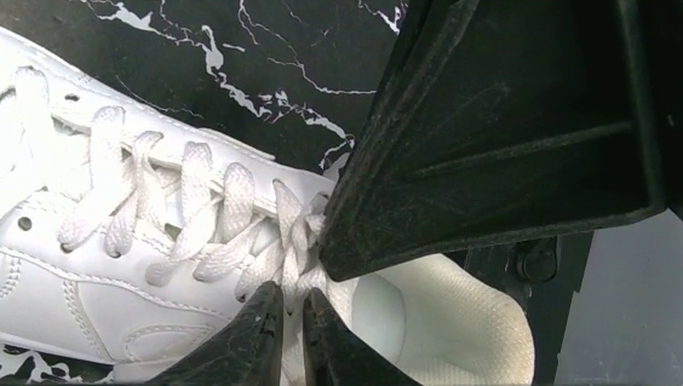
direct distance the spot at pixel x=85, y=7–the spot at pixel x=184, y=309 (centimeters): 14
direct distance the spot at pixel x=199, y=64–the spot at pixel x=59, y=131 (centimeters): 11
direct distance the spot at pixel x=59, y=12–the spot at pixel x=182, y=238 (centimeters): 13
camera proximity the spot at pixel x=59, y=131 vs the spot at pixel x=59, y=12: spot at pixel x=59, y=131
the spot at pixel x=537, y=321 distance from viewpoint (centimeters): 38
the spot at pixel x=85, y=7 camera depth (centimeters): 22
the spot at pixel x=182, y=238 z-depth (centimeters): 14
estimated depth of the spot at pixel x=199, y=64 (centimeters): 25
